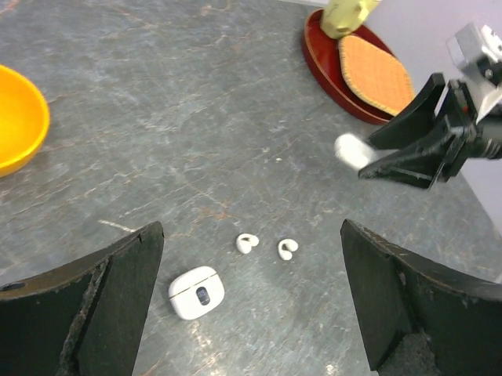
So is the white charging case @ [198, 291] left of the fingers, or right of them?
Left
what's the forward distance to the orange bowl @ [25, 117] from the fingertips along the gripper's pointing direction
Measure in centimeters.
Approximately 15.6 cm
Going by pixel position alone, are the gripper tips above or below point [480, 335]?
Above
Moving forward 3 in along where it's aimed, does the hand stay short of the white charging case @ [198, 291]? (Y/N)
N
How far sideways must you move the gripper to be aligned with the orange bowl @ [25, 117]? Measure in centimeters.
21.6 cm left
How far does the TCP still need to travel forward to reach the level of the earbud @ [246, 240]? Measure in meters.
Approximately 0.107 m
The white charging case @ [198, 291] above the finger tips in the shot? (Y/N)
N
